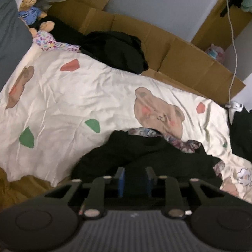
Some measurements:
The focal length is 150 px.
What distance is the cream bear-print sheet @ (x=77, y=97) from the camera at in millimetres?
443 millimeters.
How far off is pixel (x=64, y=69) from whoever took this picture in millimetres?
437 millimeters.
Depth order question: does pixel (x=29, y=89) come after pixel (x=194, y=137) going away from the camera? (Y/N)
N.
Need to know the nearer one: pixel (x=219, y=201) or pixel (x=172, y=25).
Pixel (x=219, y=201).
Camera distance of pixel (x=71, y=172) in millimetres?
333 millimeters.
